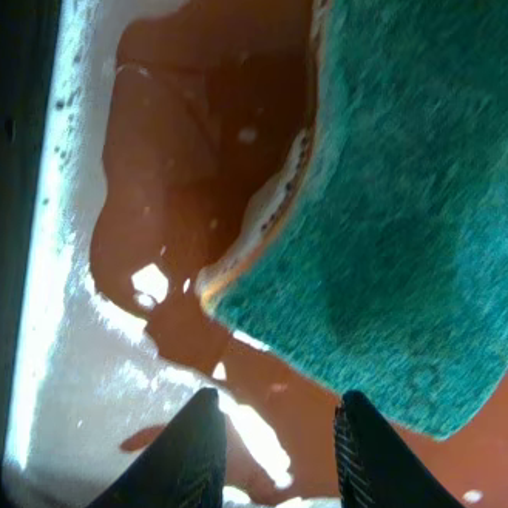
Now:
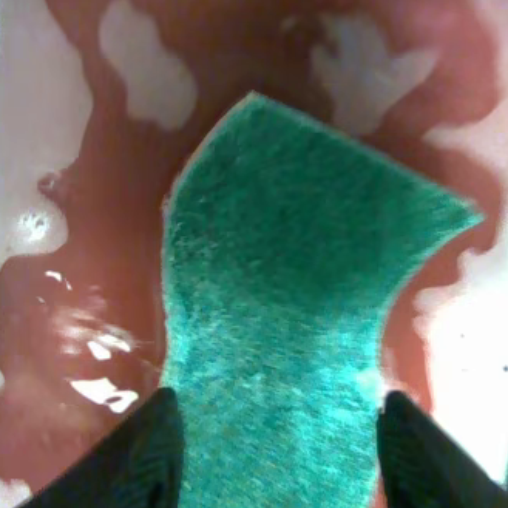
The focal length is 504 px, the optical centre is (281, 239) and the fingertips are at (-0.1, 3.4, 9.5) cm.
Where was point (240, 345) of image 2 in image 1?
[407, 141]
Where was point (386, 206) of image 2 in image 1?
out of view
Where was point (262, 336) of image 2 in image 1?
[438, 130]
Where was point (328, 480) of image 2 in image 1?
[483, 317]
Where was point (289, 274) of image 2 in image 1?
[488, 49]
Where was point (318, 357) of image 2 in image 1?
[497, 168]
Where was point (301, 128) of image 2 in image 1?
out of view
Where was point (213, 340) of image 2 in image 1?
[375, 134]
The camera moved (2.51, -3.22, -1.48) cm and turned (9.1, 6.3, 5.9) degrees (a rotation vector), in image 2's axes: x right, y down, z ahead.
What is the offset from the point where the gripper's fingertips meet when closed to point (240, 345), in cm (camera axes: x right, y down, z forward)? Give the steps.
In image 1: (407, 141)
Lens distortion: small
Corrected for the turn = (407, 141) rotated by (-9.1, -6.3, -5.9) degrees = (341, 214)
Shift in y = 214 - 345 = -131 px
Pixels from centre = 214 - 239 = -25 px
Depth = (focal length · move down - pixels from centre · move ahead) / shift = (504 · (-3.22) - (-25) · (-1.48)) / (-131) = (-1622.88 - 37) / (-131) = -1659.88 / (-131) = 12.7 cm
Right of the camera = (x - centre x) · depth / focal length = (240 - 281) · 12.7 / 504 = -1.0 cm
Down from the camera = (y - centre y) · depth / focal length = (345 - 239) · 12.7 / 504 = 2.7 cm
Offset = (right, down, depth) - fingertips = (-1.0, 2.7, 12.7) - (-0.1, 3.4, 9.5) = (-0.9, -0.7, 3.2) cm
Between the fingers? no
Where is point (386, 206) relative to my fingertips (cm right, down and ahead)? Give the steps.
In image 1: out of view, so can't triangulate
Depth by eye ≈ 12.5 cm
Right of the camera = (x - centre x) · depth / focal length = (386 - 281) · 12.5 / 504 = 2.6 cm
Down from the camera = (y - centre y) · depth / focal length = (206 - 239) · 12.5 / 504 = -0.8 cm
Offset = (right, down, depth) - fingertips = (2.6, -0.8, 12.5) - (-0.1, 3.4, 9.5) = (2.7, -4.2, 3.0) cm
Between the fingers? no
